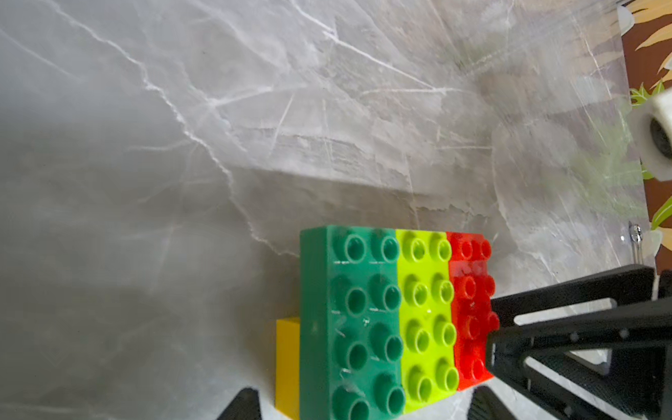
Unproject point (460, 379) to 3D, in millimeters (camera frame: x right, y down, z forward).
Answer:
(52, 66, 138)

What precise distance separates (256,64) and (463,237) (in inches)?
4.58

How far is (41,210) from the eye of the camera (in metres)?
0.106

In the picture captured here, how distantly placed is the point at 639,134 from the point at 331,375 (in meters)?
0.169

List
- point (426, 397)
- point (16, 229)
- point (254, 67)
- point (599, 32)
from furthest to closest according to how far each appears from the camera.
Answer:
point (599, 32)
point (254, 67)
point (426, 397)
point (16, 229)

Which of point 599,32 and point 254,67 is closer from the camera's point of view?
point 254,67

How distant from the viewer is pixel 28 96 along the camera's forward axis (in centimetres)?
10.8

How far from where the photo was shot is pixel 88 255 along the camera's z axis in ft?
0.363

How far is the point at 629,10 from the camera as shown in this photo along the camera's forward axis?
0.604 m

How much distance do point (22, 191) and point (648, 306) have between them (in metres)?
0.199

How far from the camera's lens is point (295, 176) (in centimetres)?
15.5

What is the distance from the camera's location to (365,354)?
0.114 meters

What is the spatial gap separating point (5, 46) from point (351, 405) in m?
0.140

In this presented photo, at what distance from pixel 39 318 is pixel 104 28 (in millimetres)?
86

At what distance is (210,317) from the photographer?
0.418ft

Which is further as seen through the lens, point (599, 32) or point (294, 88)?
point (599, 32)

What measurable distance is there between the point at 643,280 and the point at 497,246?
3.76 inches

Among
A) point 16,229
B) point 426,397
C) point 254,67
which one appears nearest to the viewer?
point 16,229

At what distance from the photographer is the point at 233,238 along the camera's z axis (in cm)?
13.6

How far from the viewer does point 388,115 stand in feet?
0.638

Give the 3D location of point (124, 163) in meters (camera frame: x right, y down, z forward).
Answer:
(-0.068, -0.014, 0.119)

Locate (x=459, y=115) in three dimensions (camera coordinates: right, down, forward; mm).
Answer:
(88, -62, 236)

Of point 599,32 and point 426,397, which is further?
point 599,32
